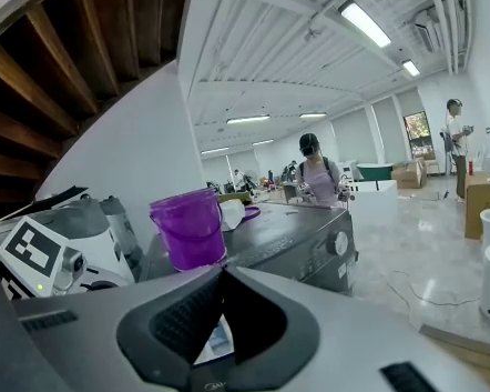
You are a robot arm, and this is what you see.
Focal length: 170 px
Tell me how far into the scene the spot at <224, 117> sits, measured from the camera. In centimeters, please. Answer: About 386 centimeters from the camera.
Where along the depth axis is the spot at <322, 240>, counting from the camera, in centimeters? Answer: Looks like 41 centimeters.
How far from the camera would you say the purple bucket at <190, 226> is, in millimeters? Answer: The camera is 330 millimeters from the purple bucket at <190, 226>.
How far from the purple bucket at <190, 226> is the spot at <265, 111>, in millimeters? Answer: About 4302 millimeters.
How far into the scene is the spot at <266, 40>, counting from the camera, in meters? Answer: That's 1.66 meters.
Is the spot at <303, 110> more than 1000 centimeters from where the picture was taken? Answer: No
